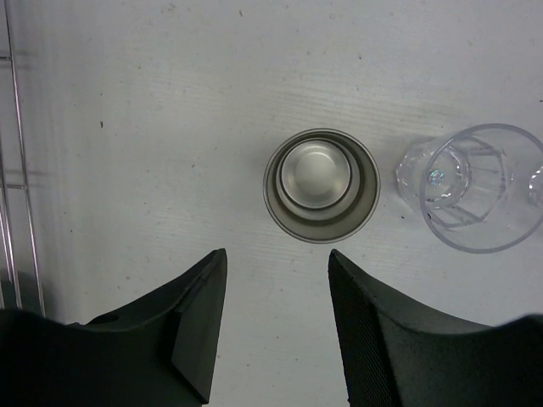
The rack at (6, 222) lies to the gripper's left.
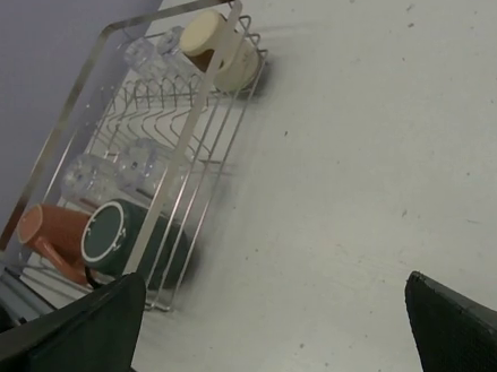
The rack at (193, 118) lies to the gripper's left.
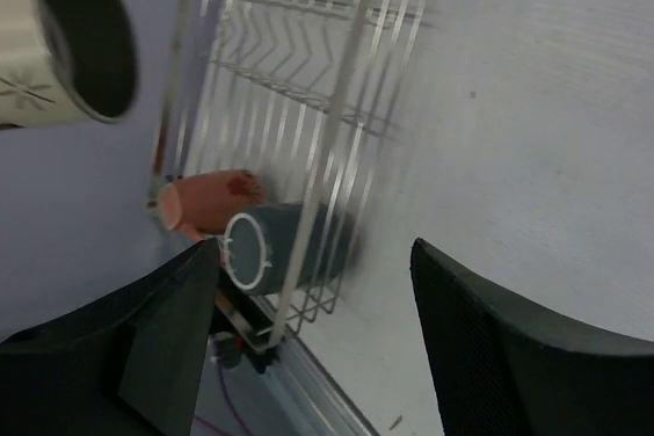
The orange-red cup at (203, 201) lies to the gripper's left.
